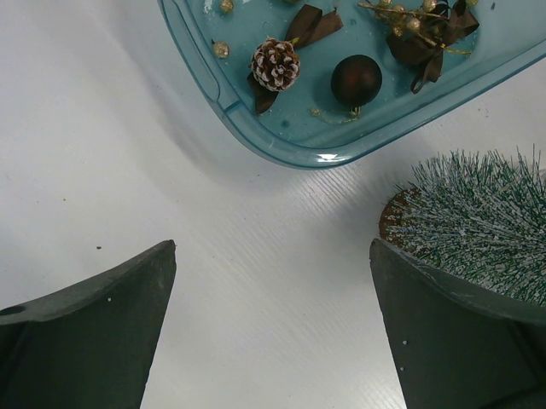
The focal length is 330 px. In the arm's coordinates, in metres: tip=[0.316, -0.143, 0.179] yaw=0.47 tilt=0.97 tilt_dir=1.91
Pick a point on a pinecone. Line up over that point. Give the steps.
Pinecone: at (275, 61)
Where the gripper would land: (240, 240)
Gap right in the image ≈ 0.027 m
Gap up in the image ≈ 0.157 m
Image right, in the arm's axes = (cos(yaw), sin(yaw)) = (cos(0.47), sin(0.47)) = (0.892, 0.453)
Image up, in the arm's axes = (-sin(yaw), cos(yaw)) = (-0.453, 0.892)
Move = gap right · image right + gap up · image up = 0.027 · (0.892, 0.453) + 0.157 · (-0.453, 0.892) = (-0.047, 0.152) m
New position = tip + move = (0.316, -0.143) + (-0.047, 0.152) = (0.269, 0.009) m
Distance to move = √((-0.047)² + 0.152²) = 0.159 m
Lined up before moving (within 0.02 m)? 0.159 ≥ 0.02, so no
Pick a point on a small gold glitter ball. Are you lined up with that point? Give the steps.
Small gold glitter ball: at (218, 46)
Where the gripper would land: (240, 240)
Gap right in the image ≈ -0.022 m
Gap up in the image ≈ 0.183 m
Image right, in the arm's axes = (cos(yaw), sin(yaw)) = (cos(0.47), sin(0.47)) = (0.892, 0.453)
Image up, in the arm's axes = (-sin(yaw), cos(yaw)) = (-0.453, 0.892)
Move = gap right · image right + gap up · image up = -0.022 · (0.892, 0.453) + 0.183 · (-0.453, 0.892) = (-0.103, 0.153) m
New position = tip + move = (0.316, -0.143) + (-0.103, 0.153) = (0.213, 0.010) m
Distance to move = √((-0.103)² + 0.153²) = 0.184 m
Lined up (within 0.02 m)? 0.184 ≥ 0.02, so no
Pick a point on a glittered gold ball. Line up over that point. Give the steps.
Glittered gold ball: at (414, 23)
Where the gripper would land: (240, 240)
Gap right in the image ≈ 0.166 m
Gap up in the image ≈ 0.210 m
Image right, in the arm's axes = (cos(yaw), sin(yaw)) = (cos(0.47), sin(0.47)) = (0.892, 0.453)
Image up, in the arm's axes = (-sin(yaw), cos(yaw)) = (-0.453, 0.892)
Move = gap right · image right + gap up · image up = 0.166 · (0.892, 0.453) + 0.210 · (-0.453, 0.892) = (0.053, 0.263) m
New position = tip + move = (0.316, -0.143) + (0.053, 0.263) = (0.369, 0.120) m
Distance to move = √(0.053² + 0.263²) = 0.268 m
Lined up before moving (within 0.02 m)? 0.268 ≥ 0.02, so no
